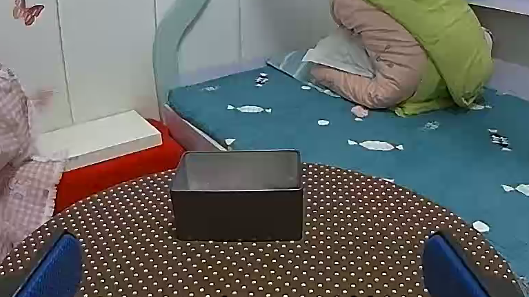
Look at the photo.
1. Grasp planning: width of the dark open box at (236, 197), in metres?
Roughly 0.141 metres.
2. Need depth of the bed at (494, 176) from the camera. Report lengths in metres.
Roughly 1.053 metres.
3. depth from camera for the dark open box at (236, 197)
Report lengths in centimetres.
Roughly 44.5 centimetres.
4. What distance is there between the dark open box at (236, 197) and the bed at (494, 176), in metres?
Roughly 0.932 metres.
